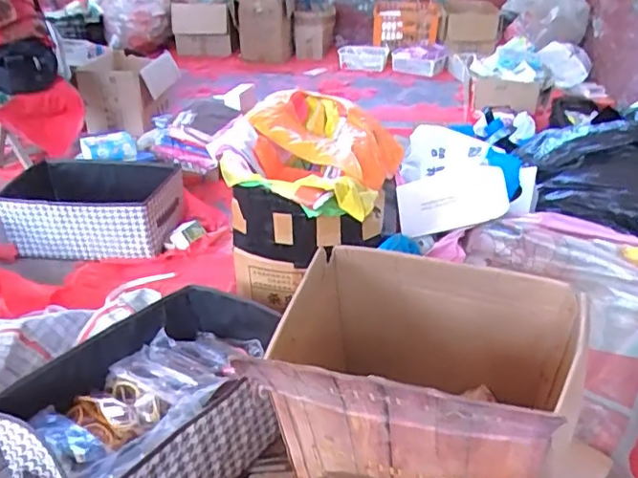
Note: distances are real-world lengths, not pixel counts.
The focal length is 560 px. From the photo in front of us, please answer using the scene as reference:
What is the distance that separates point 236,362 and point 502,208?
817 millimetres

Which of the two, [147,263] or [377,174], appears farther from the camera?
[147,263]

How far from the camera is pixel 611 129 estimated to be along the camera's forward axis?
4.607ft

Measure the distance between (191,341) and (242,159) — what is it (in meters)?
0.36

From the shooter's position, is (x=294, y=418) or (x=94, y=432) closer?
(x=294, y=418)

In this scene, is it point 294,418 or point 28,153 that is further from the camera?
point 28,153

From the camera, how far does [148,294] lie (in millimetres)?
1107

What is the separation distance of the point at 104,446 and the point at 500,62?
79.22 inches

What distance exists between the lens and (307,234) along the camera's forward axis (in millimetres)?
1013

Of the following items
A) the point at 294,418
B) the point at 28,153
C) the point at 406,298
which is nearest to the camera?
the point at 294,418

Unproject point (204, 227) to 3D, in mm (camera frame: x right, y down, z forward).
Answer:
(-339, -35, 1657)

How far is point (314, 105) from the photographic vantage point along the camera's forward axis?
131.4 centimetres

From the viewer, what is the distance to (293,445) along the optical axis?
754mm

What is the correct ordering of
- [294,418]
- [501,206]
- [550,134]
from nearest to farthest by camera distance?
[294,418] < [501,206] < [550,134]

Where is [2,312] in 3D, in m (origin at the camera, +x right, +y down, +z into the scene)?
(-0.715, 0.165, 1.265)

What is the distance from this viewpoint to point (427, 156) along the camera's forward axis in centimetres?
158.0

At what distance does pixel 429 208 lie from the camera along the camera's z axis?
120.4cm

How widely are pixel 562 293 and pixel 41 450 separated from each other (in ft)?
2.44

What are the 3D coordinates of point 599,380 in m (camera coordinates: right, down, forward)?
(0.472, 0.237, 0.945)

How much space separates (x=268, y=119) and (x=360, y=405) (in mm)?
814

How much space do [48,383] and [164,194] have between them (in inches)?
28.12

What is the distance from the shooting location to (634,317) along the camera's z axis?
96.6cm

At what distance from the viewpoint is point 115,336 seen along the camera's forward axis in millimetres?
1020
